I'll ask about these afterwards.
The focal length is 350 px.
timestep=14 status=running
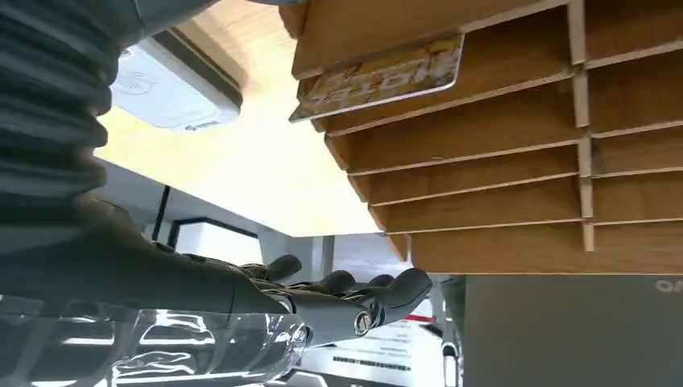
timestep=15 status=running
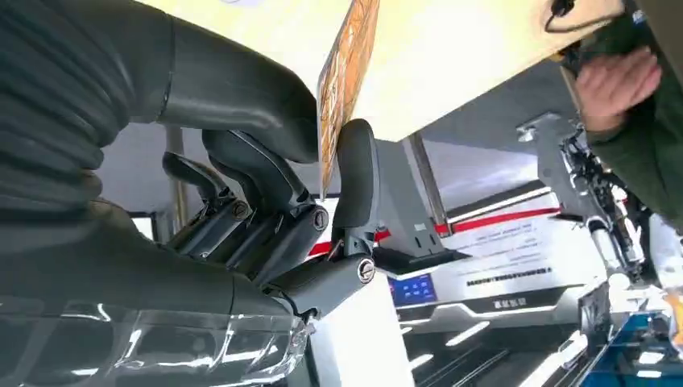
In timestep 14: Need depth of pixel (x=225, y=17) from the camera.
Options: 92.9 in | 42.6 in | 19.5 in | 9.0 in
9.0 in
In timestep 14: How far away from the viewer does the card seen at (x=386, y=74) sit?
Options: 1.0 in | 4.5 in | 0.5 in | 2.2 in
4.5 in
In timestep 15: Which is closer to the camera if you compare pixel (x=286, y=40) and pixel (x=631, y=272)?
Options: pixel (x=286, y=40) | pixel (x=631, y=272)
pixel (x=286, y=40)
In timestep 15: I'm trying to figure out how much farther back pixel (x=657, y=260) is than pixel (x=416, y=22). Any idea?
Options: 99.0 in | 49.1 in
49.1 in
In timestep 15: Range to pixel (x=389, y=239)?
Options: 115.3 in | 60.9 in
60.9 in
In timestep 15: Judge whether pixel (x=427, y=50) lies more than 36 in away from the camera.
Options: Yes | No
No
